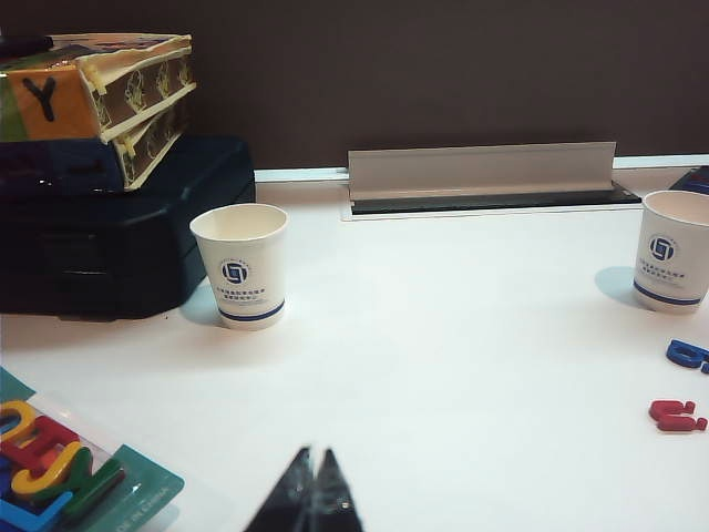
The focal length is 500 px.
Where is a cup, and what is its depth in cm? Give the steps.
Position in the image: (259, 224)
Edges: (234, 328), (239, 204)
Size in the image = sqrt((239 - 234)**2 + (328 - 204)**2) = 124 px
Actual size ~ 10.2 cm
Depth = focal length * actual size / size in the image = 500 * 10.2 / 124 = 41.1 cm
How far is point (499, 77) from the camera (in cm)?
67.5
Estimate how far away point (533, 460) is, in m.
0.291
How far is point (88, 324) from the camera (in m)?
0.421
